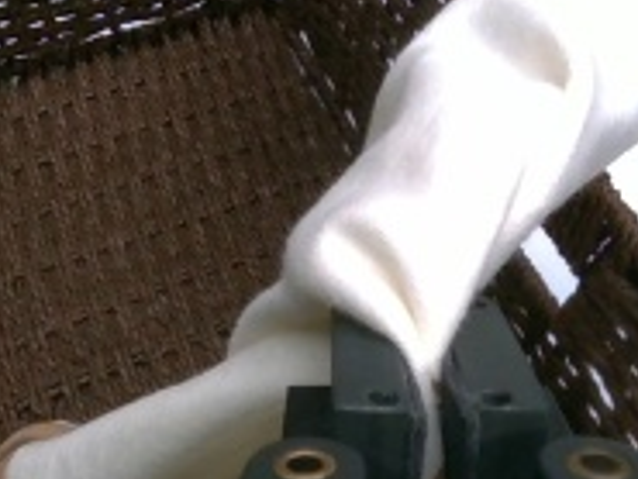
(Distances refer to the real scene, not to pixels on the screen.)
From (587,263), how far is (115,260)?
0.179 meters

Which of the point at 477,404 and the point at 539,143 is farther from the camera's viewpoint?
the point at 539,143

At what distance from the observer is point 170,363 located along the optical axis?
10.76 inches

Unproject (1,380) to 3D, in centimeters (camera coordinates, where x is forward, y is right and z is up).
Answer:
(26.5, -11.3, -5.1)

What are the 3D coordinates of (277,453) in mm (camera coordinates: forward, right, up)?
(74, -4, -21)

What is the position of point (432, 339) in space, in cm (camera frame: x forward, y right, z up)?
(9.4, 1.4, -1.3)

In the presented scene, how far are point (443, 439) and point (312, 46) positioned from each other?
10.96 inches

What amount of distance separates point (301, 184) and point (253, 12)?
10.0 centimetres

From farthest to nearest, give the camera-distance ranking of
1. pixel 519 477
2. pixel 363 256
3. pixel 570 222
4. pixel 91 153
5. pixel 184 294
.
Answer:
pixel 91 153 → pixel 184 294 → pixel 570 222 → pixel 363 256 → pixel 519 477

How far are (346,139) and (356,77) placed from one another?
1.26 inches

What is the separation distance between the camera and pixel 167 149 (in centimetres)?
32.3

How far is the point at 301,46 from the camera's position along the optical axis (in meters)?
0.353

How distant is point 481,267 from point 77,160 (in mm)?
252

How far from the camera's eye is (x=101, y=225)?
0.302 m

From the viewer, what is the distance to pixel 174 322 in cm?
28.2

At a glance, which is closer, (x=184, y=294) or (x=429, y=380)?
(x=429, y=380)

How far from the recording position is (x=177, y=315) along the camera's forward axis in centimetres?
28.3

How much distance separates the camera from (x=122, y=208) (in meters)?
0.307

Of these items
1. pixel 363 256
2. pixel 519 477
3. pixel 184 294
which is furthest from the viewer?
pixel 184 294

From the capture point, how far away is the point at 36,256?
0.293 m

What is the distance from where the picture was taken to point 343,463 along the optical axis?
7.2 cm

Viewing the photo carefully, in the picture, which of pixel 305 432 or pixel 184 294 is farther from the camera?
pixel 184 294

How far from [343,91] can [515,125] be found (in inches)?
8.89
